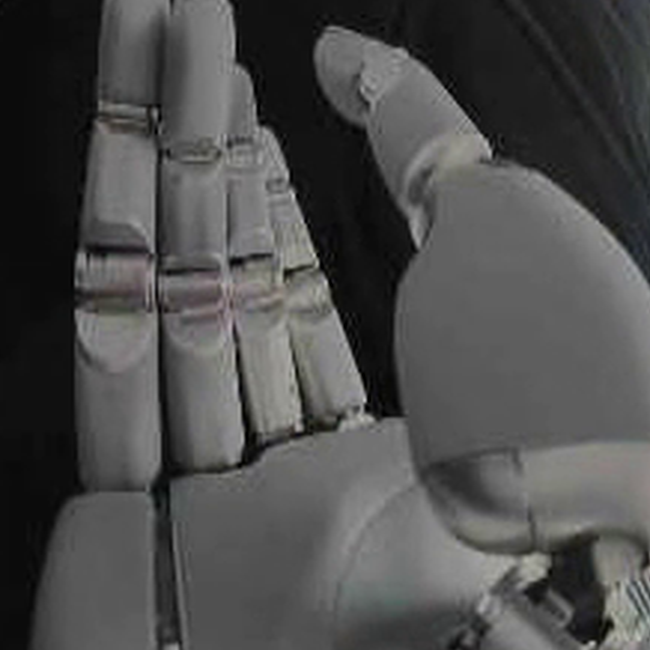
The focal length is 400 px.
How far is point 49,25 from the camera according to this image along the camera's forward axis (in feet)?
0.733

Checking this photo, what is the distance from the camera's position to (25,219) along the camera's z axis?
0.769 ft

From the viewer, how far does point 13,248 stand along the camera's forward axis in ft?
0.776

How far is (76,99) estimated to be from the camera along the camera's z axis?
0.790 feet

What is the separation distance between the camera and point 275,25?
0.296 metres

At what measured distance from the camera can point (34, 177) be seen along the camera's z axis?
0.764 feet
